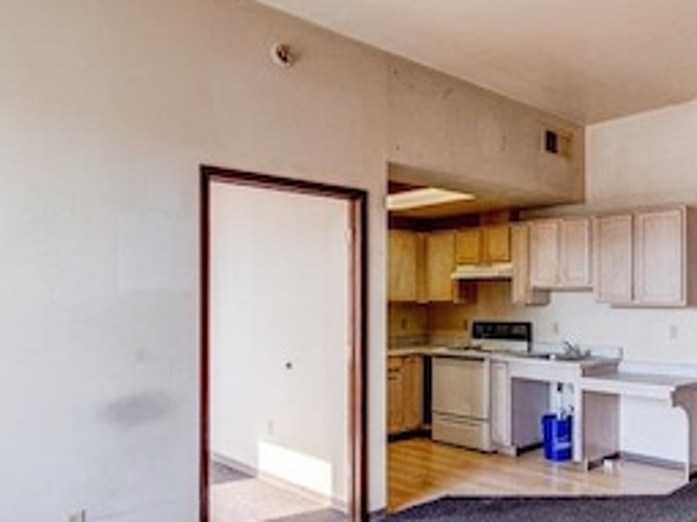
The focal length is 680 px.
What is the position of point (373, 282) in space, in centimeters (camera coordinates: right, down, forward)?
(21, 15, 438)

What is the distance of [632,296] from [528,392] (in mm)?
1370

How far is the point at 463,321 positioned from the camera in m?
7.08

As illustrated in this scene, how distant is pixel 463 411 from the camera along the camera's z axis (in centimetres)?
618

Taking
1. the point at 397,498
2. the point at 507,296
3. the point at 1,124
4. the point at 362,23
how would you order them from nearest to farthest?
the point at 1,124
the point at 362,23
the point at 397,498
the point at 507,296

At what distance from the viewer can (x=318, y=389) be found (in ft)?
15.7

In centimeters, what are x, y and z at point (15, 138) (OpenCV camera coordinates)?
(-130, -49, 322)

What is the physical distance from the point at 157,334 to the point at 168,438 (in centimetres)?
51

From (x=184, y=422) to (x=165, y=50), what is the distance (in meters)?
1.81

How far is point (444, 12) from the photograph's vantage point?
3755 mm

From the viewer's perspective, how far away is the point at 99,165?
11.2 ft

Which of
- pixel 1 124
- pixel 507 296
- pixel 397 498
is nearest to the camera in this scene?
pixel 1 124

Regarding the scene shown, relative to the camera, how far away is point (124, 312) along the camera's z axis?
3439mm

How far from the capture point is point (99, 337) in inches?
133

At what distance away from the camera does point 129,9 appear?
3533 mm

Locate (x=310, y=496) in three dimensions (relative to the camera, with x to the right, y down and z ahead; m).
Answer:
(-0.21, 1.67, 4.91)

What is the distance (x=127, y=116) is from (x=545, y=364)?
11.6ft

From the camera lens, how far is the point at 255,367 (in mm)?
5683

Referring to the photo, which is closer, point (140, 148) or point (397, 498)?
point (140, 148)

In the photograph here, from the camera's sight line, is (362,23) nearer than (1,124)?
No

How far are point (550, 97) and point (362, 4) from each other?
203 cm

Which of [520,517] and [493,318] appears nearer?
[520,517]

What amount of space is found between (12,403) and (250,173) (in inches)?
60.2
